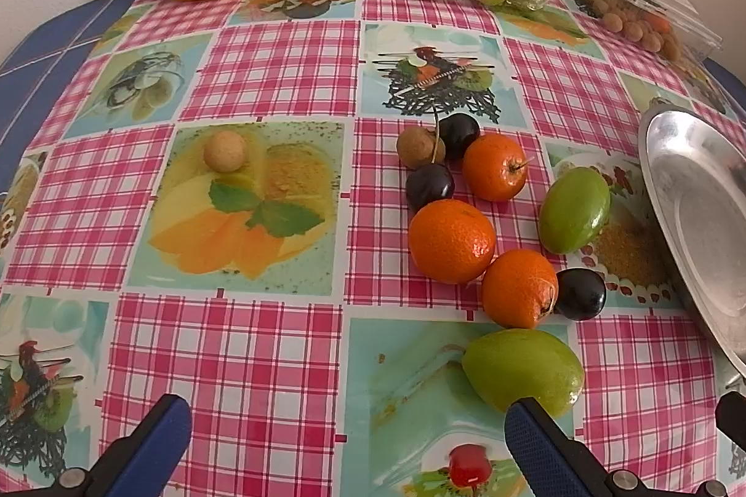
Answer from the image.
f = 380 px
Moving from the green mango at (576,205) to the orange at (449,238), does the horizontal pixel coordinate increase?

no

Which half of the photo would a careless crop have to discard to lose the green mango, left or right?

right

